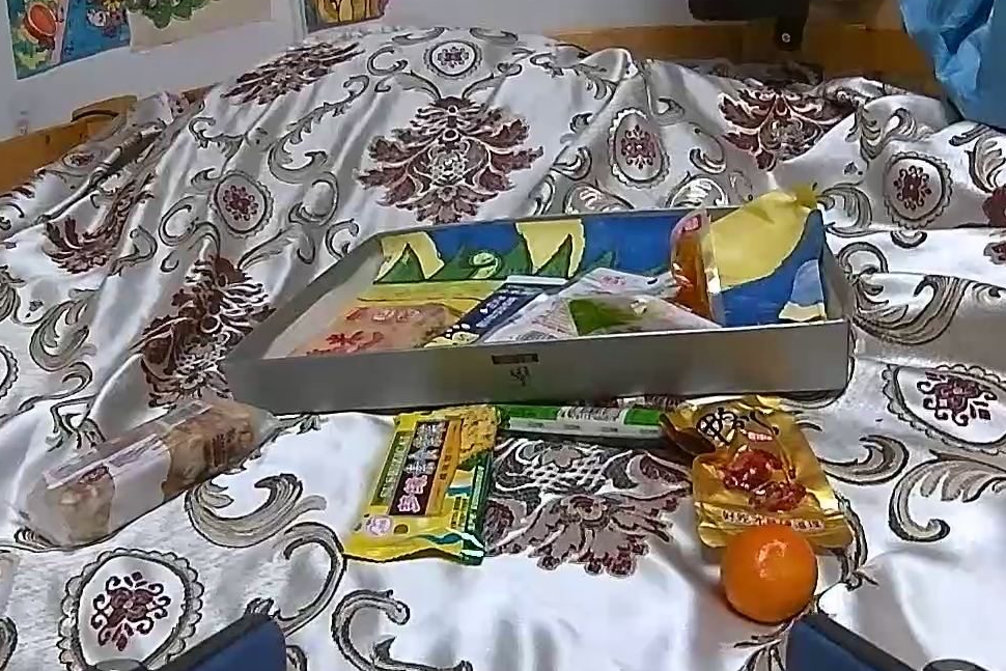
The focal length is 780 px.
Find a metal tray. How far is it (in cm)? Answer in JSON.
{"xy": [547, 373], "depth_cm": 39.3}
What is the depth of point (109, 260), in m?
0.62
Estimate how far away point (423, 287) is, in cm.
60.4
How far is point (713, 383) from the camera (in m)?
0.38
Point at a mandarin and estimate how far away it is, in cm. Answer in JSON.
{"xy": [769, 570], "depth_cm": 25.0}
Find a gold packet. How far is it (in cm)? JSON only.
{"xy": [760, 471], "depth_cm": 31.0}
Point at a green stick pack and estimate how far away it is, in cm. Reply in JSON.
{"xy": [589, 418], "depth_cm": 37.5}
